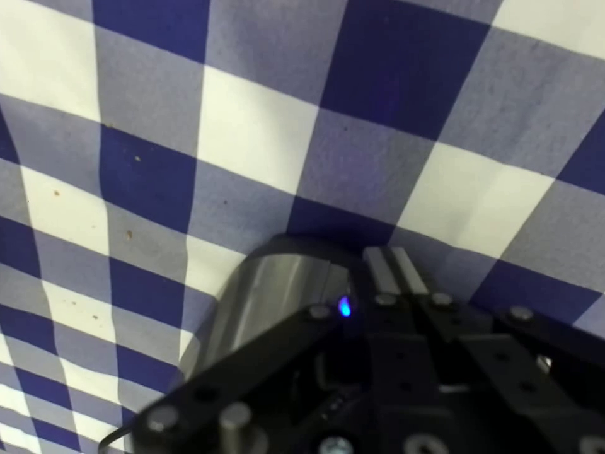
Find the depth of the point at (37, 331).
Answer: about 0.314 meters
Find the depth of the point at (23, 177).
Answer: about 0.225 meters
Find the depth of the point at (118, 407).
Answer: about 0.353 meters
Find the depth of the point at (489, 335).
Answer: about 0.107 meters
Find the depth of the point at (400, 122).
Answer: about 0.165 meters
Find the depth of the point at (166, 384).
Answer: about 0.317 meters
